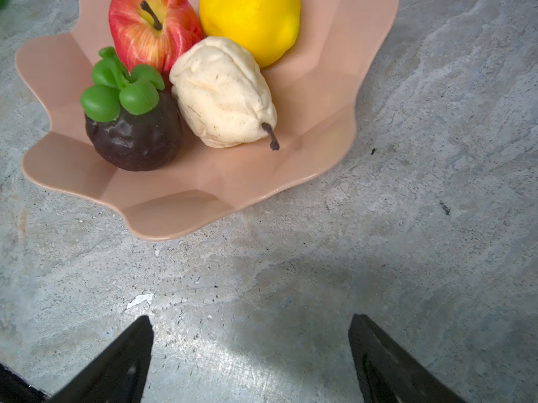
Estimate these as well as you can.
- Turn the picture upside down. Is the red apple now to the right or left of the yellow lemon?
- right
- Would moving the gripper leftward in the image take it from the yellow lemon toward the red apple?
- yes
